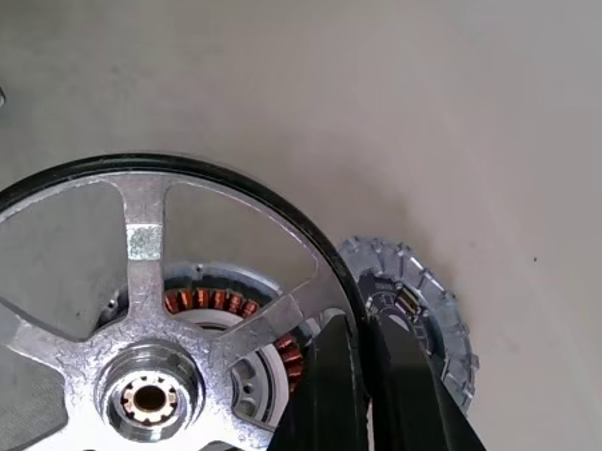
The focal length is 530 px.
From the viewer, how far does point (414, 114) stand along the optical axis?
329mm

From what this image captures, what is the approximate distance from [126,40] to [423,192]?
0.576 ft

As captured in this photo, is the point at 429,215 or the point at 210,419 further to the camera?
the point at 429,215

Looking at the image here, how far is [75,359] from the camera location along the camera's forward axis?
0.293 ft

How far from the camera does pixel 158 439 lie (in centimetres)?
9.3

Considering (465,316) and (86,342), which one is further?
(465,316)

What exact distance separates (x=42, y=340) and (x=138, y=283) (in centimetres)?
1.8

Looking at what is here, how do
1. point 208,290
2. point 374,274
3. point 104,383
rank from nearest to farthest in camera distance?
1. point 104,383
2. point 208,290
3. point 374,274

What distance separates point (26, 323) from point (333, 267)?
54 mm

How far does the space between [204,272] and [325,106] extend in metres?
0.148

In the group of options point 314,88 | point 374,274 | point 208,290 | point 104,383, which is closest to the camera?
point 104,383

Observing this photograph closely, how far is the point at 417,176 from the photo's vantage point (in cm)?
30.2

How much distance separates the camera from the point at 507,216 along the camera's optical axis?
0.317 meters

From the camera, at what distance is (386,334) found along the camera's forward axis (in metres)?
0.085

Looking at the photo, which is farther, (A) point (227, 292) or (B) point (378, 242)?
(B) point (378, 242)

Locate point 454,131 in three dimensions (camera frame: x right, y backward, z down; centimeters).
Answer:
(9.8, -33.7, -6.0)

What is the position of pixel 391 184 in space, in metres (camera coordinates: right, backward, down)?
(0.050, -0.291, -0.022)

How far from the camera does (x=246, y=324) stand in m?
0.098

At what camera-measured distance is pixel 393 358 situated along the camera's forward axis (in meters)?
0.079

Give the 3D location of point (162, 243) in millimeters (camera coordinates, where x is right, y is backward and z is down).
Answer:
(-25, -95, 3)

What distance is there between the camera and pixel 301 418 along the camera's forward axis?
70mm
